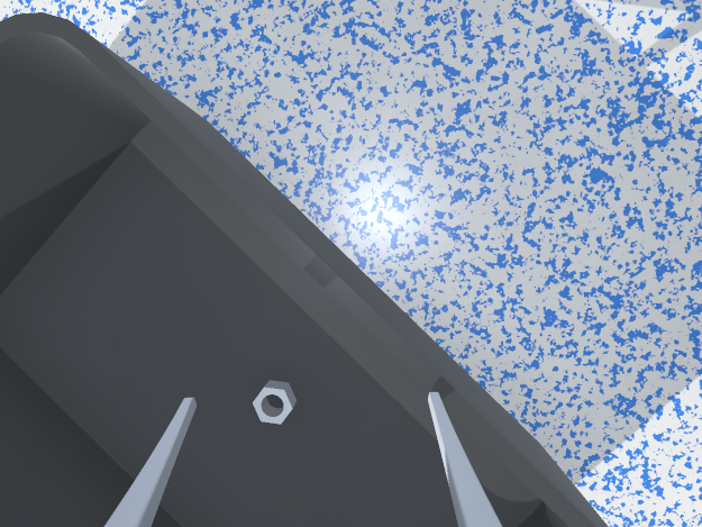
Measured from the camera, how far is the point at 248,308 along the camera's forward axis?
0.646 feet

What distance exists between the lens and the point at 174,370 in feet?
0.662

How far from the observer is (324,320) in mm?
194

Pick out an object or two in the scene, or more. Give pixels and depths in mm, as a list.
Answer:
- nut [270, 410]: 194 mm
- bin [209, 320]: 199 mm

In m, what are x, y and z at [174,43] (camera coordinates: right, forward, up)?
(-0.098, 0.195, 0.122)

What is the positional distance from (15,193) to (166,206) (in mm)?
63

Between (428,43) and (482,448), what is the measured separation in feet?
0.722

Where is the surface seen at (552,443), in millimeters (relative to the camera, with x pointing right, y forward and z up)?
(110, 192, -99)

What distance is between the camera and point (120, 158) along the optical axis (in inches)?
7.77

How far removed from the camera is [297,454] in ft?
0.655

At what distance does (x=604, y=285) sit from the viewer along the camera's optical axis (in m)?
0.186

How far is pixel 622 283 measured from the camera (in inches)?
7.29

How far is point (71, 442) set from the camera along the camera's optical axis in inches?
7.79

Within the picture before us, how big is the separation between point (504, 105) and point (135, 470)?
29.4 cm

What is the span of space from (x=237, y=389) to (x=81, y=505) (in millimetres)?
92
